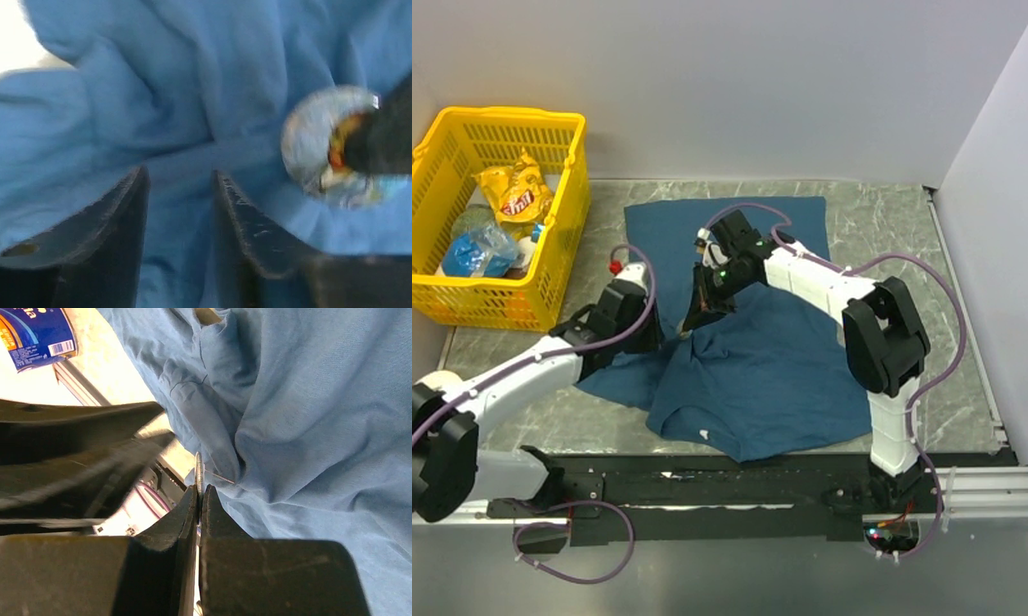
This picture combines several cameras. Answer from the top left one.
Estimate how far from the lens the brooch @ [319, 143] is. Answer in a sentence. As far as I can tell, the brooch @ [319, 143] is 13.9 cm from the camera.
Does the brooch @ [319, 143] lie on the left-hand or right-hand side of the gripper? Answer in a sentence. To line up with the brooch @ [319, 143], the gripper must shift right.
